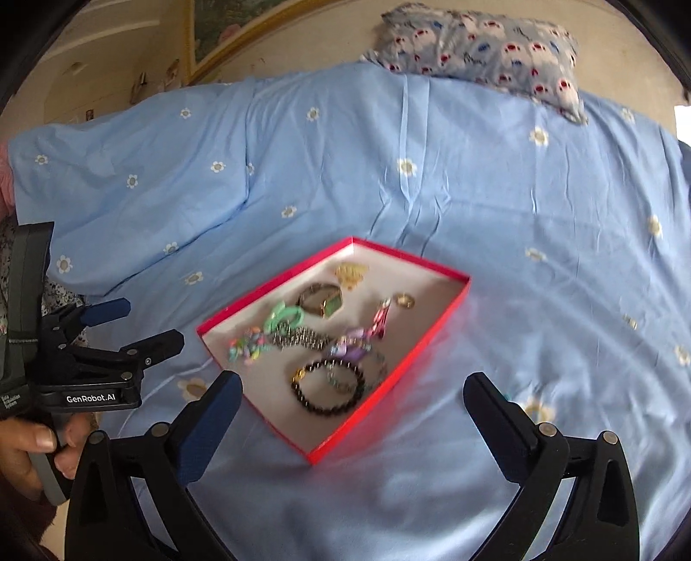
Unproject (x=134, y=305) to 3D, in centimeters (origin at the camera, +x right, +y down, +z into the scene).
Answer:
(-45.3, 2.0, 41.9)

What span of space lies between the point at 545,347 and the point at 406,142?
0.502m

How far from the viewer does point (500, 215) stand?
0.452 meters

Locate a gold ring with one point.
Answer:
[404,301]

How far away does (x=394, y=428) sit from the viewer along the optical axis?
192mm

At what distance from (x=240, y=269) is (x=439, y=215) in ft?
1.350

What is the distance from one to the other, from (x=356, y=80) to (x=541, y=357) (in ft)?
2.337

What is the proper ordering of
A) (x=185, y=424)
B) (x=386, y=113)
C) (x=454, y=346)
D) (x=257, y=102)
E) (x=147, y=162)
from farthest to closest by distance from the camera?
1. (x=257, y=102)
2. (x=147, y=162)
3. (x=386, y=113)
4. (x=454, y=346)
5. (x=185, y=424)

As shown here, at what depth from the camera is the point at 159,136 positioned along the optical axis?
22.97 inches

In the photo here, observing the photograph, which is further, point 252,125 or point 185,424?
point 252,125

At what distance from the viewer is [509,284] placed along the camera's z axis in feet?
1.058

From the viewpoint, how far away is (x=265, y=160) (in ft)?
2.420

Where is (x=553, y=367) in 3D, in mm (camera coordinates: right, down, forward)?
(212, 75, 212)

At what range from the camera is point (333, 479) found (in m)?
0.159

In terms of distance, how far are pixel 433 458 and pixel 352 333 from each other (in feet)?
0.501

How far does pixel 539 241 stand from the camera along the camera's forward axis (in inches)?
15.52

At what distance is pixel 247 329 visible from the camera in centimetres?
30.7

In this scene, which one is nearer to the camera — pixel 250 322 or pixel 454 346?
pixel 454 346
